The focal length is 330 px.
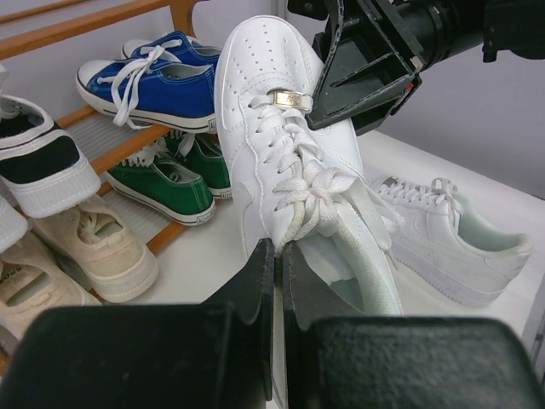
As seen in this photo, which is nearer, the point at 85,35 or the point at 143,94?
the point at 143,94

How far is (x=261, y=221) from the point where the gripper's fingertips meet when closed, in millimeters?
17

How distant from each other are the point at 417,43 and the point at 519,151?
19.94 inches

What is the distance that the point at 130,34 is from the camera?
54.7 centimetres

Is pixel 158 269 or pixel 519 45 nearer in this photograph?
pixel 519 45

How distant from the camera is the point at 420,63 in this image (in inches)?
9.08

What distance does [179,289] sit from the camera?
455 mm

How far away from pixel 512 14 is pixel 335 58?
0.130 meters

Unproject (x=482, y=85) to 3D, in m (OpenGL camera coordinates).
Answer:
(0.368, 0.213, -0.588)

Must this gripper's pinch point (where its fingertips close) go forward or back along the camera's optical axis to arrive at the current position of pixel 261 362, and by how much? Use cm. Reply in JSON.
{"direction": "back", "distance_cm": 9.1}

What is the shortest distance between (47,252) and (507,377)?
502mm

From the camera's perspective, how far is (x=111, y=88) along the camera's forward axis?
16.81 inches

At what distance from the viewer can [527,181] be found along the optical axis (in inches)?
24.39

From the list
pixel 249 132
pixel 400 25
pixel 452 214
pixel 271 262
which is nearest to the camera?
pixel 271 262

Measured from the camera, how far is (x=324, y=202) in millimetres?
145

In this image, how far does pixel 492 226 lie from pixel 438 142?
1.066 feet

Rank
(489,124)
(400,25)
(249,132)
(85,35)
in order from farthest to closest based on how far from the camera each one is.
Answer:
1. (489,124)
2. (85,35)
3. (400,25)
4. (249,132)

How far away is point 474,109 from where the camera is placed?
2.023 feet

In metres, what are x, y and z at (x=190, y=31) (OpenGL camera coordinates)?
(-0.142, 0.286, -0.542)

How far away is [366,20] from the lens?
236mm

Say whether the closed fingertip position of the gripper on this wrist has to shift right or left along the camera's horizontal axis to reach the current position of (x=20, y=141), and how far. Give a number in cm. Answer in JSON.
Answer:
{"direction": "left", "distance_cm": 22.7}

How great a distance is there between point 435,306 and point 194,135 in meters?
0.430

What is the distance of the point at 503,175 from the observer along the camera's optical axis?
641 millimetres

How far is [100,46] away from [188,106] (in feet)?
0.770

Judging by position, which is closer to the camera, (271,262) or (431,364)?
(431,364)

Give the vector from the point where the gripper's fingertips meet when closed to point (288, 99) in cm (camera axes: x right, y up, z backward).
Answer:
(0.6, 8.5, -5.6)

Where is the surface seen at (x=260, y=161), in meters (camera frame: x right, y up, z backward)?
(-0.009, 0.023, -0.178)
